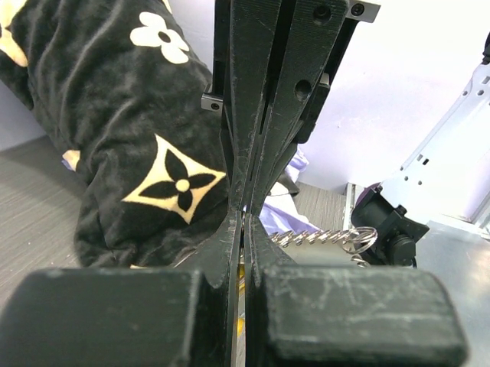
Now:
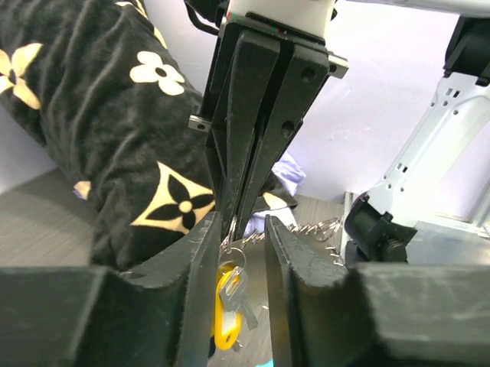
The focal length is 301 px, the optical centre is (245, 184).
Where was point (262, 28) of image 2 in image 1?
moved
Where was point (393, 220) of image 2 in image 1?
[406, 215]
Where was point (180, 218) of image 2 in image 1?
[176, 197]
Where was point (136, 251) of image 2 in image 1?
[126, 230]
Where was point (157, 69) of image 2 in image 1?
[160, 34]
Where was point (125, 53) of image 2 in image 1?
[126, 12]
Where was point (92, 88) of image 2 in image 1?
[87, 47]
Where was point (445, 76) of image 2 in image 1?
[483, 62]
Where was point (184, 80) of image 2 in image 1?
[188, 49]
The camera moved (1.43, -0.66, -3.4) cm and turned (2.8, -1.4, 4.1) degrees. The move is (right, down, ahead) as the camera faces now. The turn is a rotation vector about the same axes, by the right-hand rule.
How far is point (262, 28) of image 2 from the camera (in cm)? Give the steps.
In image 1: it moved, so can't triangulate
Estimated depth ~ 16.0 cm
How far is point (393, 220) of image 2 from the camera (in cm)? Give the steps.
In image 1: (406, 215)
Lens distortion: small
With the camera's turn undone = (406, 215) rotated by (-2.8, 1.4, -4.1) degrees = (419, 218)
Parallax in x = 419 - 393 = 26 px
Pixels from centre = 419 - 245 = 174 px
Depth = (focal length * move right - pixels from centre * move ahead) / parallax = (301 * 1.43 - 174 * (-3.4)) / 26 = (430.43 - (-591.6)) / 26 = 1022.03 / 26 = 39.3 cm
